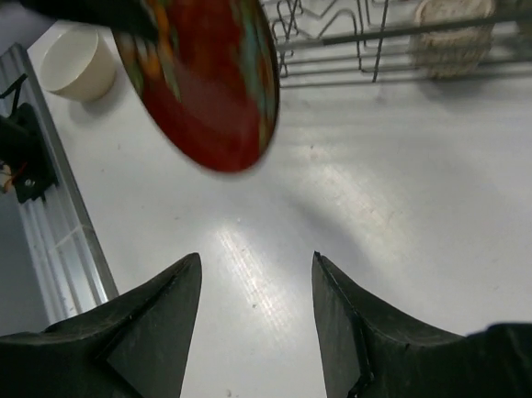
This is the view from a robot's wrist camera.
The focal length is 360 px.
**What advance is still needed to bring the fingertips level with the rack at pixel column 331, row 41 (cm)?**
34.6 centimetres forward.

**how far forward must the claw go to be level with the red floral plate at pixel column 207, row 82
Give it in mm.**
Still 129 millimetres.

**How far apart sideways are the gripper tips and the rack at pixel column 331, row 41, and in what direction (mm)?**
75 millimetres right or so.

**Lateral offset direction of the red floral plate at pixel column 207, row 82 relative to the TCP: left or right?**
Easy: left.

